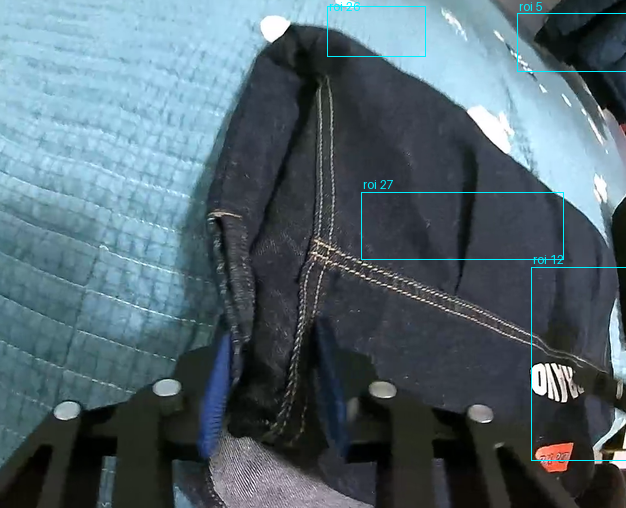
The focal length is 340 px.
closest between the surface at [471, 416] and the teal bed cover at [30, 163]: surface at [471, 416]
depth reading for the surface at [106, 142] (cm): 13.4
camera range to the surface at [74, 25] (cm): 14.2
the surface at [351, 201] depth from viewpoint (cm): 15.7
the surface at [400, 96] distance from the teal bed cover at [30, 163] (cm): 21.0
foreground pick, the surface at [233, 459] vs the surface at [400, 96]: surface at [233, 459]
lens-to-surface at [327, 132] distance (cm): 16.5
